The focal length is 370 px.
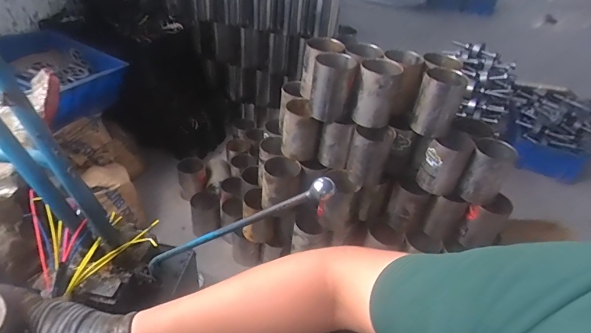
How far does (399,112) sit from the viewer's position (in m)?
0.88

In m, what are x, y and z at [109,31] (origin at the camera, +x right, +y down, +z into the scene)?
(-0.648, -0.470, 1.297)

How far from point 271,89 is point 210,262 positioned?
754mm

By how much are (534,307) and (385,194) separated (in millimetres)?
722

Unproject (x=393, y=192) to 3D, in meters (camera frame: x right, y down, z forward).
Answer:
(0.243, 0.064, 0.922)

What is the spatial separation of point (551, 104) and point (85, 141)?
1823 mm

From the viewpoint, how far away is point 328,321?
1.342 feet

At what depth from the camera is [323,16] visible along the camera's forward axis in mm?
1376

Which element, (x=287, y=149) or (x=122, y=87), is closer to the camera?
(x=287, y=149)

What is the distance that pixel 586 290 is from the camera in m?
0.21

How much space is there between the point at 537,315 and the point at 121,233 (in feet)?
2.38

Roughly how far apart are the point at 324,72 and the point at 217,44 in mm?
853

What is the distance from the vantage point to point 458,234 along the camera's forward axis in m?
0.93

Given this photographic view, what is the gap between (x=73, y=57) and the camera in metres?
1.20

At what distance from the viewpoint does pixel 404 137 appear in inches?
34.34

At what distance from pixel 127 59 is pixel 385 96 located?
2.948ft

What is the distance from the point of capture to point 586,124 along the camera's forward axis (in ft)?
5.07

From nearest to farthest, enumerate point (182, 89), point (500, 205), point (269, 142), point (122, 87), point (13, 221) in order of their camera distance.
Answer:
point (13, 221), point (500, 205), point (269, 142), point (122, 87), point (182, 89)

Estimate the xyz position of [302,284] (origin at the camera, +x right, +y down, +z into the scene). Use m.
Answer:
(0.008, 0.128, 0.405)

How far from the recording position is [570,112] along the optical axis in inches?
60.58

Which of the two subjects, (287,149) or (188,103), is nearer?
(287,149)

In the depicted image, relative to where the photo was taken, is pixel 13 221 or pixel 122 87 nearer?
pixel 13 221

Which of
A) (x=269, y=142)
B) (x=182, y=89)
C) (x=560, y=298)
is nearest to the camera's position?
(x=560, y=298)
